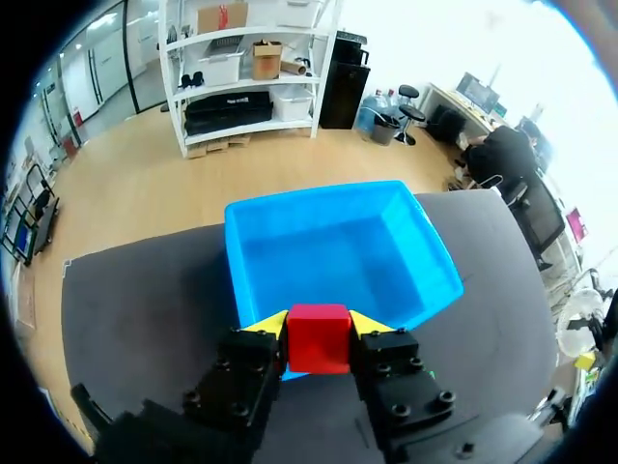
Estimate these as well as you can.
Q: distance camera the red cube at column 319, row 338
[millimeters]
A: 94 millimeters.
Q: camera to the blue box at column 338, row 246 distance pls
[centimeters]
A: 26.3 centimeters.
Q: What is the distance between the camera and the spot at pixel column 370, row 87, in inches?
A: 63.0 inches.
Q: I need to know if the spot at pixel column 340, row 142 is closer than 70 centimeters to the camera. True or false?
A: False.
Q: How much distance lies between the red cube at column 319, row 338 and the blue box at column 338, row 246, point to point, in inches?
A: 6.9 inches.
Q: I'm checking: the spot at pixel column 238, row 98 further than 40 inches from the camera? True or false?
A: True.
